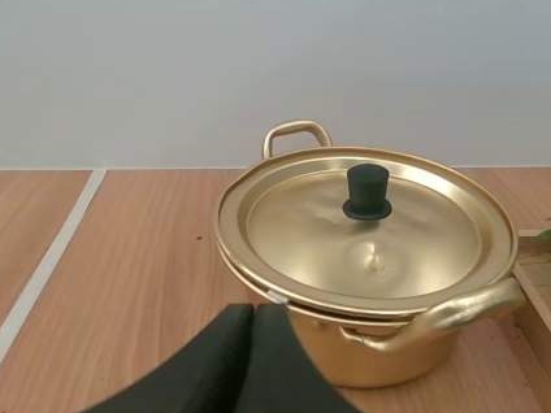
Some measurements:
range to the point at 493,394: 270 millimeters
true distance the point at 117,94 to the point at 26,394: 269 millimeters
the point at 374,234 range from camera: 272 millimeters
